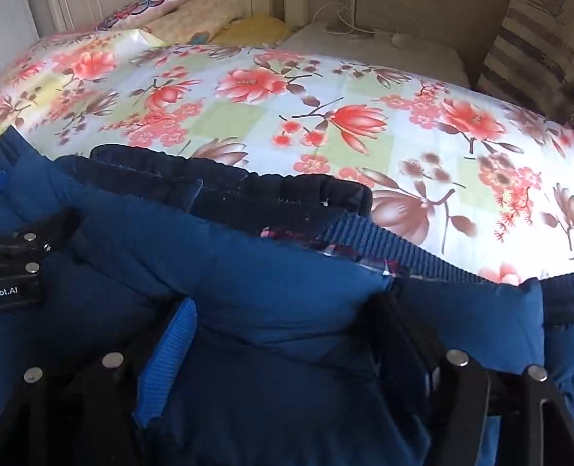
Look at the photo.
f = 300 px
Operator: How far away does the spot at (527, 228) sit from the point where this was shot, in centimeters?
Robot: 17.6 cm
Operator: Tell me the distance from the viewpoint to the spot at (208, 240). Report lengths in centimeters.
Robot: 12.0 cm
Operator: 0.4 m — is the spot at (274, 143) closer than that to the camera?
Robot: yes
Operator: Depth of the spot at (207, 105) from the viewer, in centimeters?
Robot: 26.2 cm
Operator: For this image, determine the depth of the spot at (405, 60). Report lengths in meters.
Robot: 0.654 m
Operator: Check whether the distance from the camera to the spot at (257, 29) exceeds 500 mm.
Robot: yes
